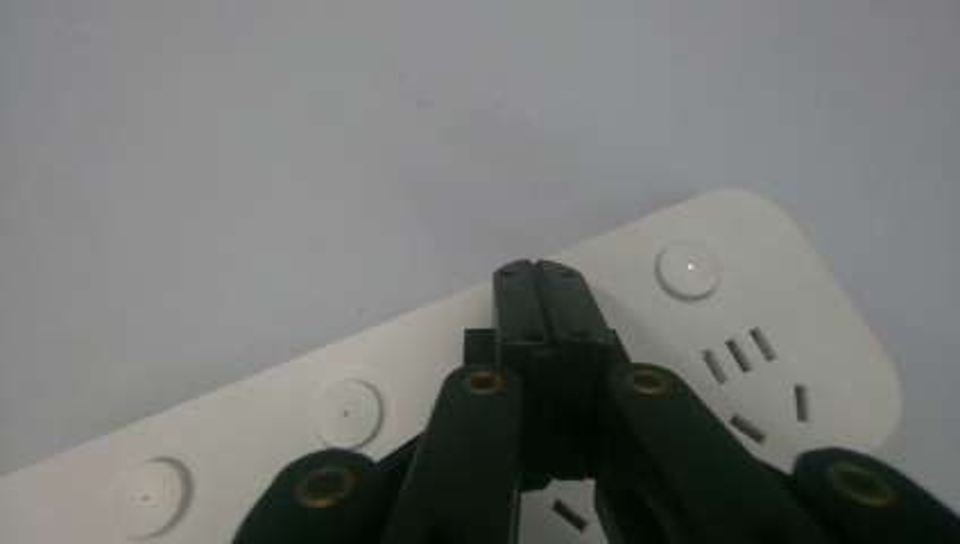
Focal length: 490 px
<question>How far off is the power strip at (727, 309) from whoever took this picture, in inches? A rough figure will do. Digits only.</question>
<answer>4</answer>
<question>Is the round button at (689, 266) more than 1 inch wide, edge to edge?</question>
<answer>no</answer>
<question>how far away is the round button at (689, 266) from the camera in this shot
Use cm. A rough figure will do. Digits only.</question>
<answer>11</answer>
